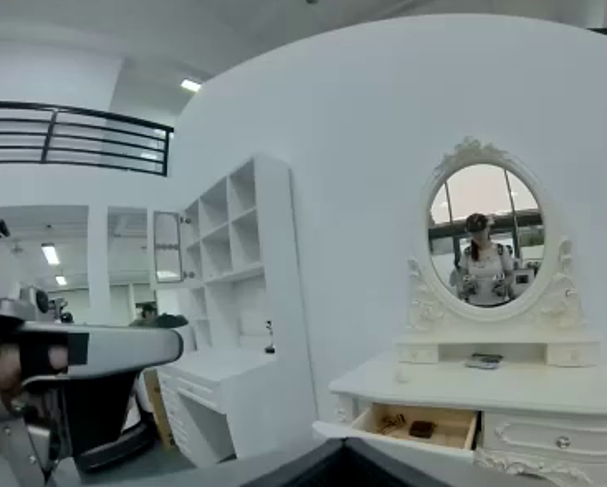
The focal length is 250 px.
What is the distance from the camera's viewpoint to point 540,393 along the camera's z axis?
0.368 meters

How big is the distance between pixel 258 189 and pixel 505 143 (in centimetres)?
116.3

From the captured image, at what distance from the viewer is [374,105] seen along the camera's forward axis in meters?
1.232

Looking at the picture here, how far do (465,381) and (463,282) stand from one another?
1.404ft

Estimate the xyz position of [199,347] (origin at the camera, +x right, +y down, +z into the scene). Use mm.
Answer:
(-840, 765, 1800)

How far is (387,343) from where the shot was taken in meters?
1.046

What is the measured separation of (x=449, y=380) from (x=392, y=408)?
0.201 metres

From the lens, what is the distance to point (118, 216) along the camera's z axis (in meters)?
2.835

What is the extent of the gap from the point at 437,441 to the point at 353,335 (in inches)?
28.73

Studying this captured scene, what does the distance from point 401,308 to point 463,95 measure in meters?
0.988

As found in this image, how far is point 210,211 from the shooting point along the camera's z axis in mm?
1868

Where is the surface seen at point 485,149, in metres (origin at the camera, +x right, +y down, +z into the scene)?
(0.657, -0.391, 0.809)

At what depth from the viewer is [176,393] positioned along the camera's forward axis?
1297 millimetres

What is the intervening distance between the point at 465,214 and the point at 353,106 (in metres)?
0.835

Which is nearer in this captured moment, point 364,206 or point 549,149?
point 549,149

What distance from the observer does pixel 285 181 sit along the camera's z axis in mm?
1548

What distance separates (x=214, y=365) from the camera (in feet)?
4.016

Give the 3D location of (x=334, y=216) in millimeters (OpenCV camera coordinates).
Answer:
(162, -146, 1335)

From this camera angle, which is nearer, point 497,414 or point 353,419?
point 497,414

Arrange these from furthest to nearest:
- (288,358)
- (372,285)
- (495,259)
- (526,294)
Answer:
1. (288,358)
2. (372,285)
3. (495,259)
4. (526,294)

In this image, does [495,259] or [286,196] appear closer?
[495,259]

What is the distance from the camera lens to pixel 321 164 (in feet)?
4.698

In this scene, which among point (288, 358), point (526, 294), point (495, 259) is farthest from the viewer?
point (288, 358)
